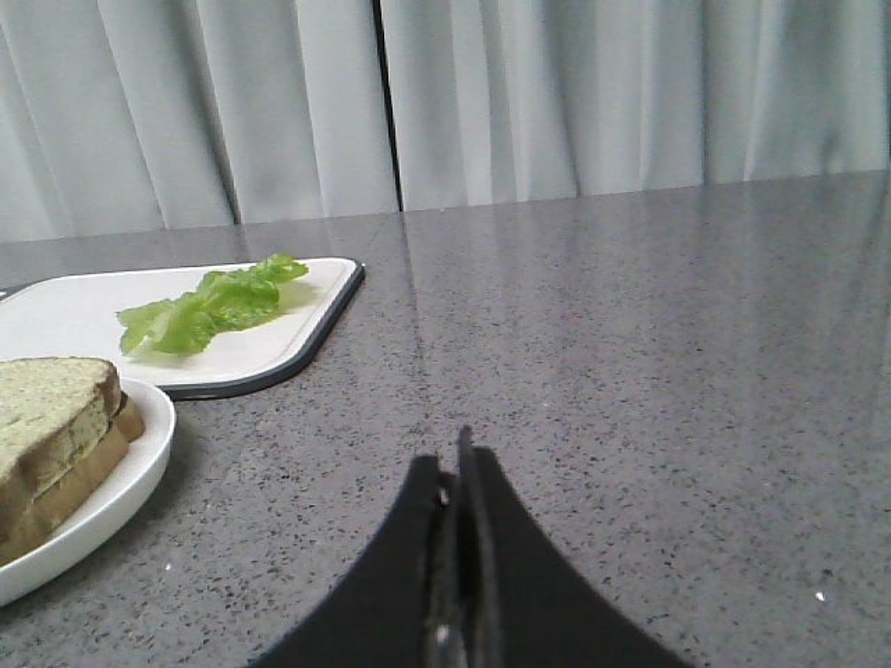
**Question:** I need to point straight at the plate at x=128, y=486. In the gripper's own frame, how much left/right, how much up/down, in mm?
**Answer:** It's 128 millimetres to the left and 88 millimetres down in the gripper's frame.

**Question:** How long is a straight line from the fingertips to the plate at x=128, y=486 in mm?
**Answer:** About 205 millimetres straight-line.

